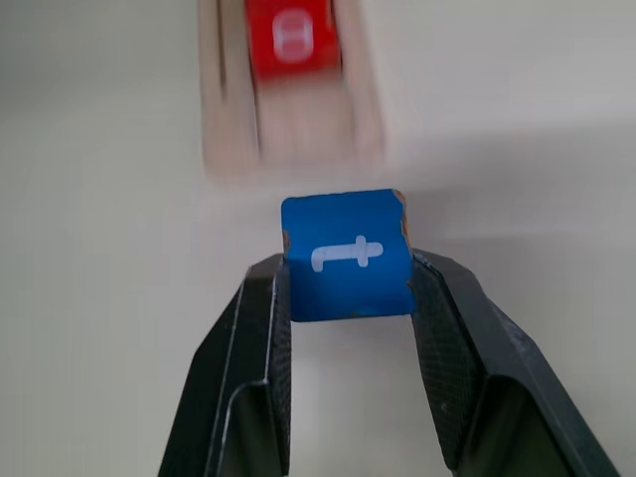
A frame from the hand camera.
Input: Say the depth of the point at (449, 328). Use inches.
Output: 2.7 in
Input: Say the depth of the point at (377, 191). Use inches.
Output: 4.0 in
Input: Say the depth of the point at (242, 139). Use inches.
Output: 5.4 in
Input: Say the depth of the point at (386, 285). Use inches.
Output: 3.6 in
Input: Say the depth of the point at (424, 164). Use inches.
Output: 5.3 in
